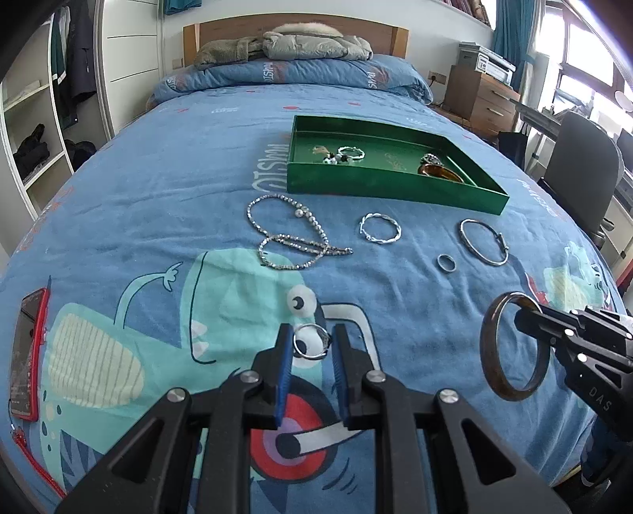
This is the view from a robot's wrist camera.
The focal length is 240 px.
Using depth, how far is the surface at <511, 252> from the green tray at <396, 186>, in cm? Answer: Around 16.4 centimeters.
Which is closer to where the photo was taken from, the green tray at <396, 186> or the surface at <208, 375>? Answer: The surface at <208, 375>.
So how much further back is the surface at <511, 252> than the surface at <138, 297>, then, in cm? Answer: Around 5.7 centimeters.
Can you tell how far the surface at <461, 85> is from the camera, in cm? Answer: Around 120.1 centimeters.
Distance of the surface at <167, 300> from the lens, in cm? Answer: Around 16.3 centimeters.
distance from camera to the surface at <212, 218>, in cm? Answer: Around 22.0 centimeters.
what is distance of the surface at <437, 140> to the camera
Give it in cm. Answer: Around 39.0 centimeters.
